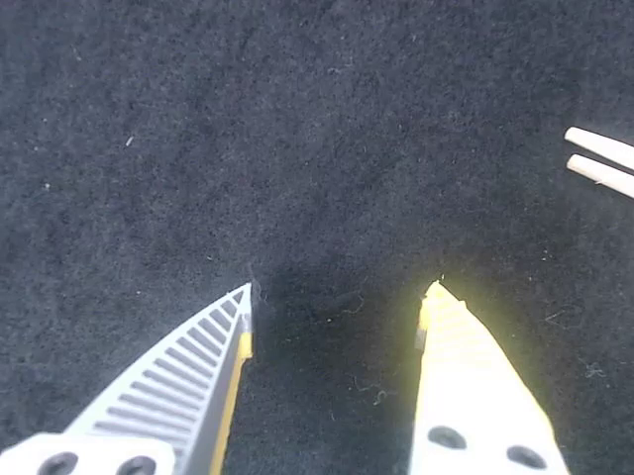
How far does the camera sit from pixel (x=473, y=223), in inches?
5.2
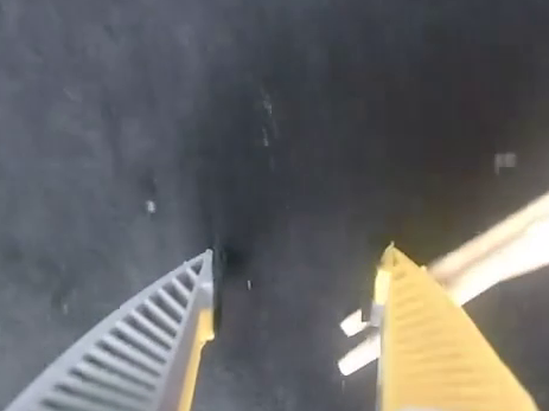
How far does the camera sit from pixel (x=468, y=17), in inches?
3.8
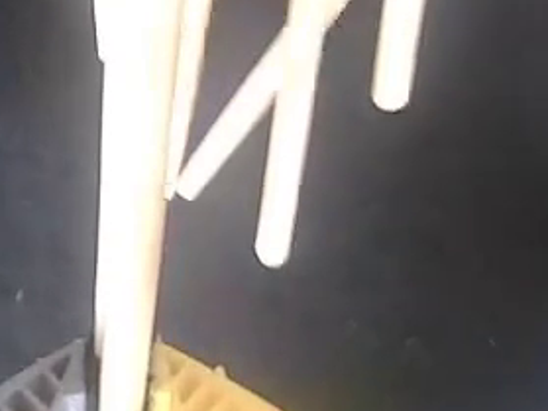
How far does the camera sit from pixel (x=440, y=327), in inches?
7.0
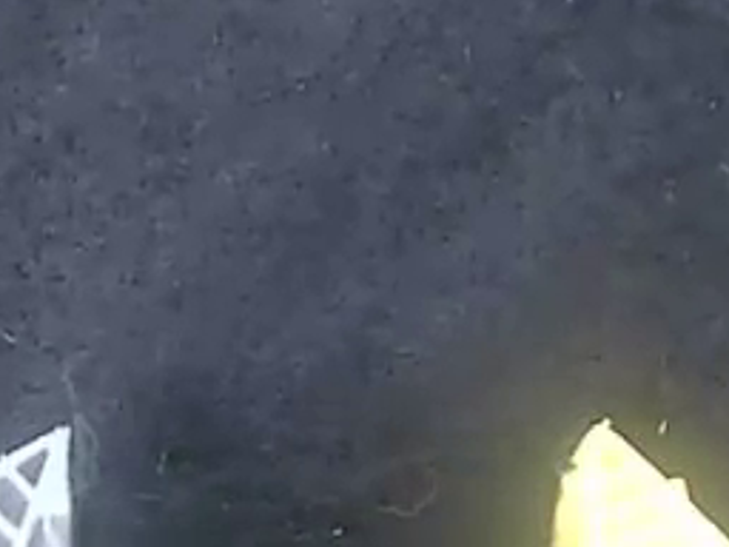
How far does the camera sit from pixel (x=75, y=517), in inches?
4.9
